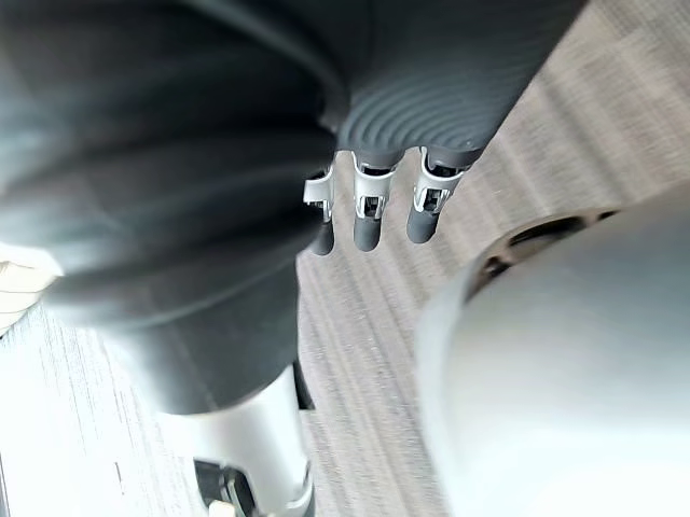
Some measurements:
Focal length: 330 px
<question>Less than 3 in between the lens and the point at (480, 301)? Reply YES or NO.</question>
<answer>NO</answer>
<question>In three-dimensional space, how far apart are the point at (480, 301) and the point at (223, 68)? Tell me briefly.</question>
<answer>Measured in 3D, the distance from the point at (480, 301) to the point at (223, 68) is 5.0 in.</answer>
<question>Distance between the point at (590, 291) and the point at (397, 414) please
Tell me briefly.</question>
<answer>Straight-line distance, the point at (590, 291) to the point at (397, 414): 22.9 in.</answer>
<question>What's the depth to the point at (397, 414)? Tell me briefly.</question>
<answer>The point at (397, 414) sits 24.4 in from the camera.</answer>
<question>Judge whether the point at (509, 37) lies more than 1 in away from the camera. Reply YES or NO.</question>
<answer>YES</answer>
